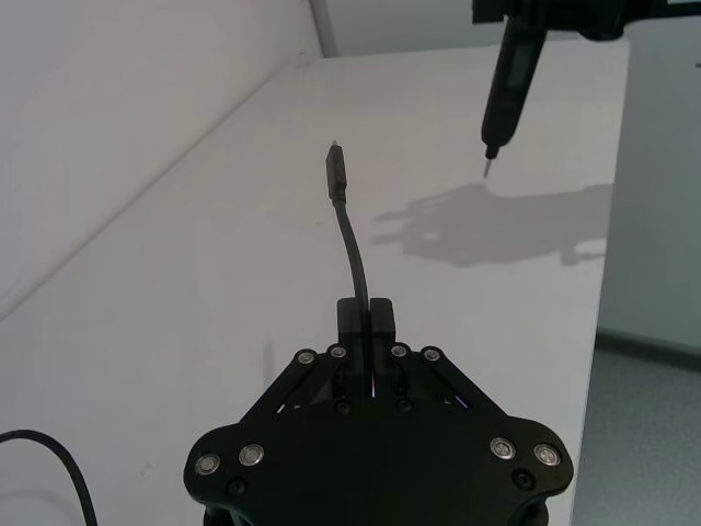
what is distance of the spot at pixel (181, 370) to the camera 346 millimetres from the camera.
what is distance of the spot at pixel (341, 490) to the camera 92 millimetres from the camera.
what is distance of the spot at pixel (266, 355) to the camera 347 millimetres from the camera.
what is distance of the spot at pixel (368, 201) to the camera 478 millimetres from the camera.
